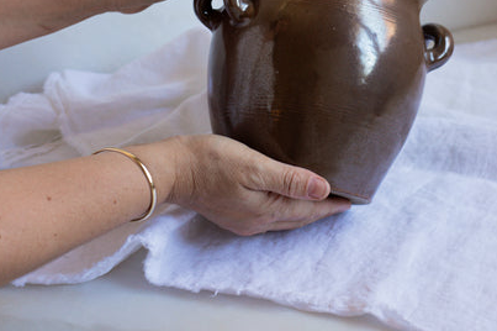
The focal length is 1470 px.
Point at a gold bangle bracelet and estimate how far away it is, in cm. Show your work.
Location: (146, 175)
Opposite edges: (120, 147), (154, 210)
Apparent size = √((154 - 120)² + (210 - 147)²) = 72 px
True size ≈ 5.7 cm
Depth = focal length × true size / apparent size = 1470 × 5.7 / 72 = 116.4 cm
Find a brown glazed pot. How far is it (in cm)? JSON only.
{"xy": [321, 59], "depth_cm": 118.1}
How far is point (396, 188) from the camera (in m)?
1.338
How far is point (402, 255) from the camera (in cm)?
122.1
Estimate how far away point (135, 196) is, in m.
1.147
